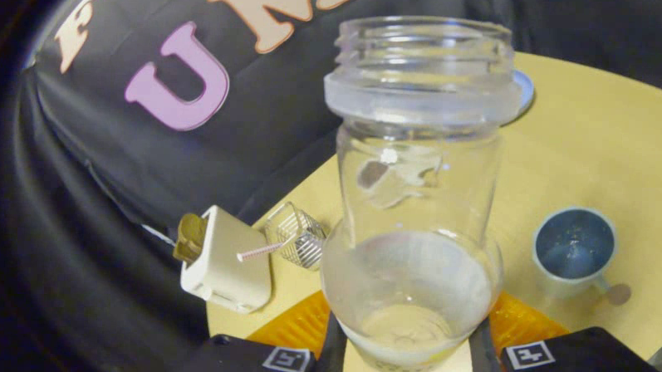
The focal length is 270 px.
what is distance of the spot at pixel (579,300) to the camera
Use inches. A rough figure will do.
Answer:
7in, roughly.
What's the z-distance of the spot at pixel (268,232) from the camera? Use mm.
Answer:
About 625mm from the camera.
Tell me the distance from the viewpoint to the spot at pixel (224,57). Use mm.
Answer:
I'd say 631mm.
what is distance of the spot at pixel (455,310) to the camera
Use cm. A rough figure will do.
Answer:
The camera is 8cm from the spot at pixel (455,310).
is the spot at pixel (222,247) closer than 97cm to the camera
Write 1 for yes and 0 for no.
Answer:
1
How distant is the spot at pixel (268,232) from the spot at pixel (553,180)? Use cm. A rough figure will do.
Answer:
Somewhere around 58cm.
